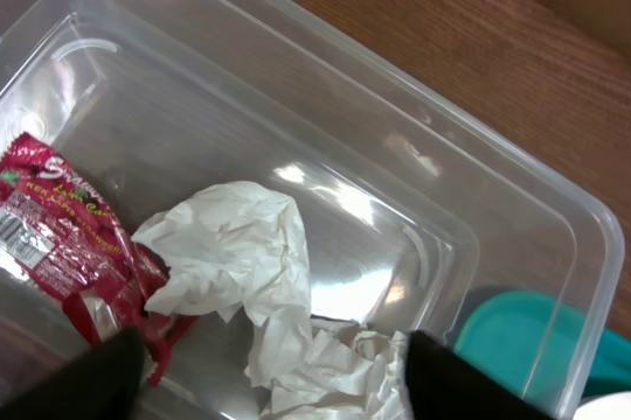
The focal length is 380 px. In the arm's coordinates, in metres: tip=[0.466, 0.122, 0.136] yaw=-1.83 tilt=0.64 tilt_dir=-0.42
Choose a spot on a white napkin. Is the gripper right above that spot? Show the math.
White napkin: pixel (226, 238)
Going straight down, the gripper lands at: (248, 309)
Error right in the picture: about -0.013 m
Error up in the picture: about 0.037 m
Picture right, in the arm's axes = (cos(yaw), sin(yaw)) = (cos(-1.83), sin(-1.83)) = (-0.256, -0.967)
Picture up, in the arm's axes = (-sin(yaw), cos(yaw)) = (0.967, -0.256)
Move = error right * picture right + error up * picture up = -0.013 * (-0.256, -0.967) + 0.037 * (0.967, -0.256) = (0.039, 0.003) m
Target = tip + move = (0.466, 0.122) + (0.039, 0.003) = (0.505, 0.125) m
Length of the move = sqrt(0.039^2 + 0.003^2) = 0.039 m
Lined up (within 0.02 m)? 0.039 >= 0.02, so no
